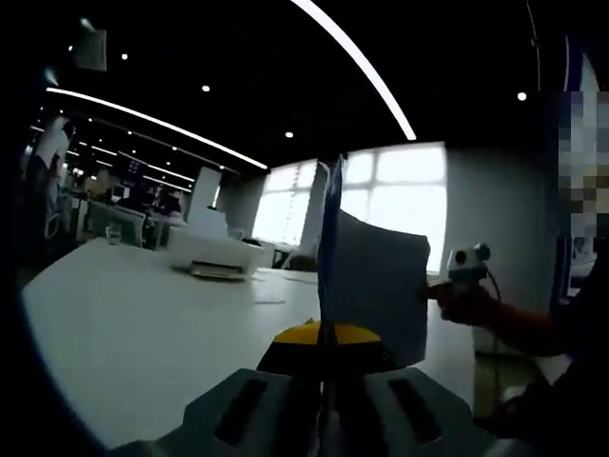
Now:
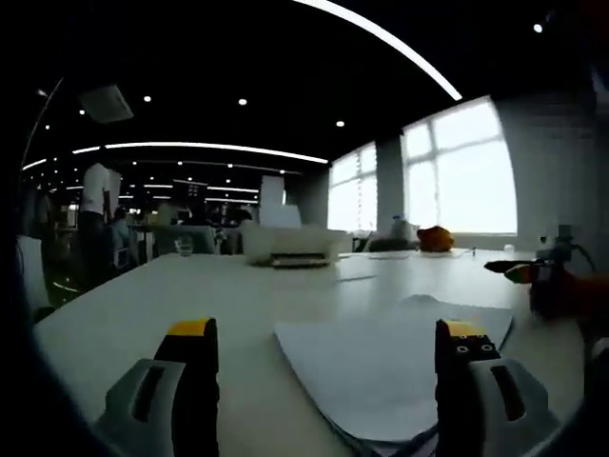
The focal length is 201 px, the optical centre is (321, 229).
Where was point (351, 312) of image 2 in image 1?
[256, 340]
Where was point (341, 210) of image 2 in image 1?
[269, 219]
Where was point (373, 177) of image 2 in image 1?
[307, 193]
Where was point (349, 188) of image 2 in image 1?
[282, 198]
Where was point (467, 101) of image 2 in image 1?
[420, 142]
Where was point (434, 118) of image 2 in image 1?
[382, 151]
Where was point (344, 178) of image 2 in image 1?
[279, 188]
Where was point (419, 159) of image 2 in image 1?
[355, 186]
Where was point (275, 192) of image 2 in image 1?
[210, 186]
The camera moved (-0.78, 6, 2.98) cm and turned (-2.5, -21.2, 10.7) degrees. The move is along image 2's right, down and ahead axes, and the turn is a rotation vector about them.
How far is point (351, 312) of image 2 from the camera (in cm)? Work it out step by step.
Match in image 1: (256, 340)
Lens distortion: too large to triangulate
Depth by eye ~ 30.9 cm
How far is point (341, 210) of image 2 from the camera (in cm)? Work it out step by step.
Match in image 1: (269, 219)
Lens distortion: small
With the camera's turn undone = (269, 219) rotated by (2.5, 21.2, -10.7) degrees = (342, 213)
Parallax in y = 213 - 210 = 3 px, too small to triangulate
Depth by eye ~ 450.6 cm
